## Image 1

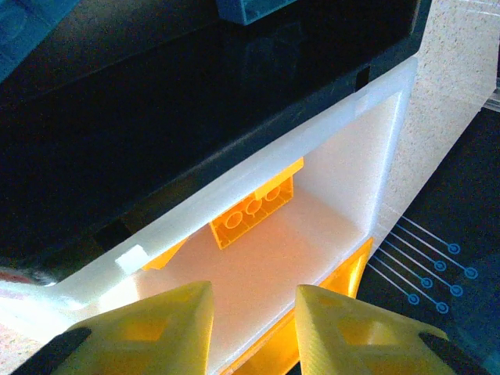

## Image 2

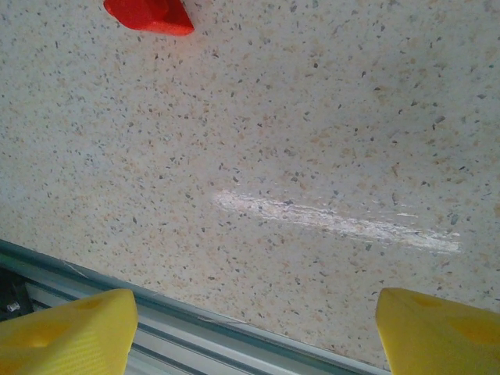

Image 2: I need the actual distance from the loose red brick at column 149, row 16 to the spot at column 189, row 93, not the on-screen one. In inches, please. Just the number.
1.8

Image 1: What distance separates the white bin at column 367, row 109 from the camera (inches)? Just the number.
4.4

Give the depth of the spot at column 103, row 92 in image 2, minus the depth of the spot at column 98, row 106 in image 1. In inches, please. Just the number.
4.1

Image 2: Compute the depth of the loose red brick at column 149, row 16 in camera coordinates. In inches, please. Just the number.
5.4

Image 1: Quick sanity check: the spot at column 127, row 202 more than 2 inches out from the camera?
Yes.

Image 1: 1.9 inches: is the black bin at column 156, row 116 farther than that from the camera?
Yes.

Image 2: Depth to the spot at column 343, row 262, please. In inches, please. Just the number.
6.7

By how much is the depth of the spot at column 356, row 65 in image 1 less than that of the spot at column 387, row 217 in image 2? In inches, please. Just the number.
2.1

